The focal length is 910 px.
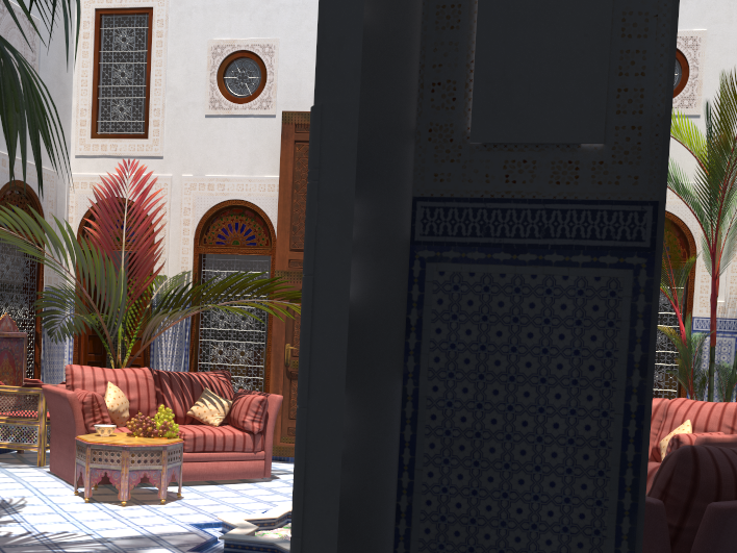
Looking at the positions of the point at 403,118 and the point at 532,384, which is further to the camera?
the point at 403,118

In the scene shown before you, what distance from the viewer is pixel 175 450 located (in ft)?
15.9

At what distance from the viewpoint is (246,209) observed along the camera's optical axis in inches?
271

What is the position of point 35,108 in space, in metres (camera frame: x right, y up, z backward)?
(-1.00, 0.49, -2.83)

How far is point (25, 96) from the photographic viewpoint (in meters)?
2.79

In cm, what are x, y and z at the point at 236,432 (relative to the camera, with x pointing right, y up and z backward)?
(-82, -97, -558)

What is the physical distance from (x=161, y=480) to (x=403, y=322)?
3232 mm

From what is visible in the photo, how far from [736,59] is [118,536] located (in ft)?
16.1

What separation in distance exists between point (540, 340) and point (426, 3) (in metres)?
0.70

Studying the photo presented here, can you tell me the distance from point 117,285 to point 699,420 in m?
3.58

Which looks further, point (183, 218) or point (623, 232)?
point (183, 218)

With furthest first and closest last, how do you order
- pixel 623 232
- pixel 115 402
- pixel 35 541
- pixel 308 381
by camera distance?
pixel 115 402 → pixel 35 541 → pixel 623 232 → pixel 308 381

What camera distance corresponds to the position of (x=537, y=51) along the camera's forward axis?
5.98ft

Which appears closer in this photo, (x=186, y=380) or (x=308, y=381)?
(x=308, y=381)

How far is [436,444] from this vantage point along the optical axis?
5.92ft

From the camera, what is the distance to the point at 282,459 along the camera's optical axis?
21.8 ft

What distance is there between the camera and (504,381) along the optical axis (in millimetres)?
1786

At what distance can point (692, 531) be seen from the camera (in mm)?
2309

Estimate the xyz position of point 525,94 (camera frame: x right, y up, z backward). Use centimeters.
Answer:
(30, 35, -182)

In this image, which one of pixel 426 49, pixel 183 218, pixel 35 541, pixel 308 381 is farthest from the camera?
pixel 183 218

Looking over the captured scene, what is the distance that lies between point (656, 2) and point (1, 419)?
5.26 meters

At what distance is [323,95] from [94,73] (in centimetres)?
607

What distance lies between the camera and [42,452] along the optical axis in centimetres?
582
